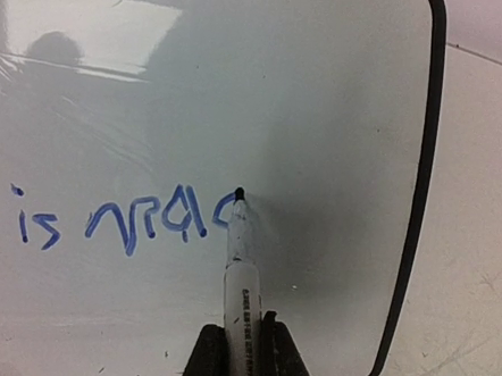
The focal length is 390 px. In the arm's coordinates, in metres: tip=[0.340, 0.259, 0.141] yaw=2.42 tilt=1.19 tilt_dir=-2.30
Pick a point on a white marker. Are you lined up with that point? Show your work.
White marker: pixel (243, 314)
Spot straight below the gripper: (250, 341)
Offset right in the picture ≈ -0.003 m
Offset up in the picture ≈ 0.004 m
Picture right, in the arm's axes = (cos(yaw), sin(yaw)) = (cos(2.42), sin(2.42)) = (-0.751, 0.661)
Picture up, in the arm's axes = (-sin(yaw), cos(yaw)) = (-0.661, -0.751)
Move = offset right × picture right + offset up × picture up = -0.003 × (-0.751, 0.661) + 0.004 × (-0.661, -0.751) = (0.000, -0.005) m
New position = tip + move = (0.340, 0.259) + (0.000, -0.005) = (0.340, 0.254) m
Length of the move = √(0.000² + (-0.005)²) = 0.005 m
Lined up (within 0.02 m)? 0.005 < 0.02, so yes
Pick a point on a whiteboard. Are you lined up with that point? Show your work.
Whiteboard: pixel (82, 108)
Spot straight below the gripper: (250, 341)
Offset right in the picture ≈ -0.054 m
Offset up in the picture ≈ 0.064 m
Picture right, in the arm's axes = (cos(yaw), sin(yaw)) = (cos(2.42), sin(2.42)) = (-0.751, 0.661)
Picture up, in the arm's axes = (-sin(yaw), cos(yaw)) = (-0.661, -0.751)
Move = offset right × picture right + offset up × picture up = -0.054 × (-0.751, 0.661) + 0.064 × (-0.661, -0.751) = (-0.002, -0.084) m
New position = tip + move = (0.340, 0.259) + (-0.002, -0.084) = (0.338, 0.175) m
Length of the move = √((-0.002)² + (-0.084)²) = 0.084 m
Lined up (within 0.02 m)? 0.084 ≥ 0.02, so no
